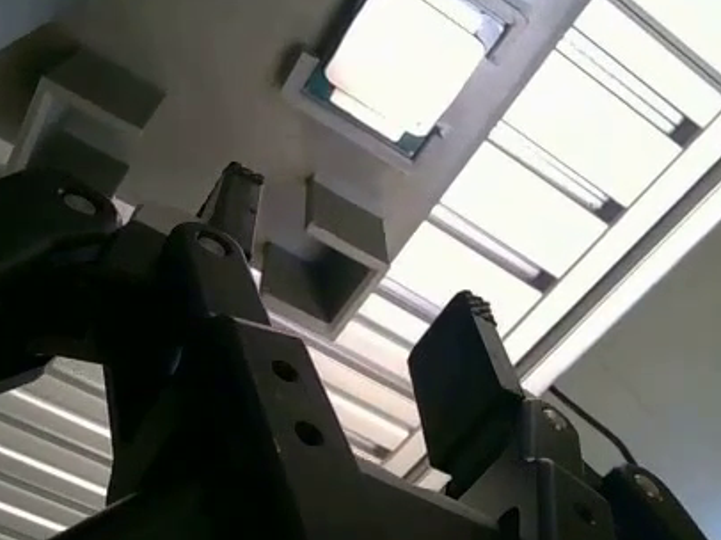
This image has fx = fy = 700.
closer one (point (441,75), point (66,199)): Point (66,199).
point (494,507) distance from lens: 10 cm.
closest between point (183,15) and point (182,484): Point (182,484).
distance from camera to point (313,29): 24 cm.
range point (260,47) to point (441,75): 6 cm.
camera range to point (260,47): 24 cm.
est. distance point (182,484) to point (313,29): 19 cm.
